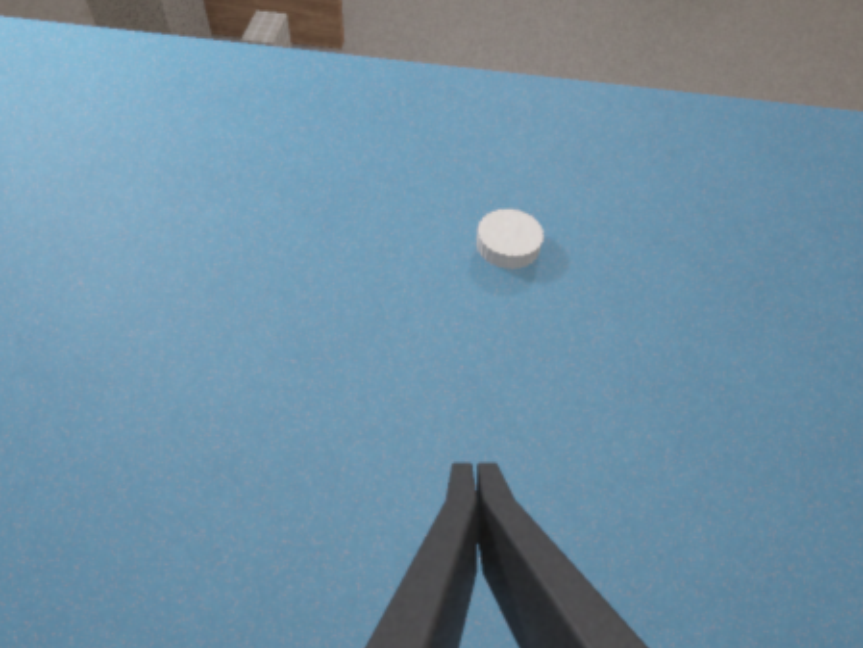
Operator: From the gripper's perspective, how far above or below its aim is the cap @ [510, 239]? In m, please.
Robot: up 0.057 m
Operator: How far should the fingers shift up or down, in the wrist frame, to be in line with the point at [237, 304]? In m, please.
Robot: up 0.021 m
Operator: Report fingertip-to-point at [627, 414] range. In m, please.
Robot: 0.198 m
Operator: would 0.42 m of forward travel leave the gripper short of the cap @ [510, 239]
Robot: no
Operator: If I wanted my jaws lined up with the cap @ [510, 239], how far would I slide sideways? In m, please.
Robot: right 0.037 m
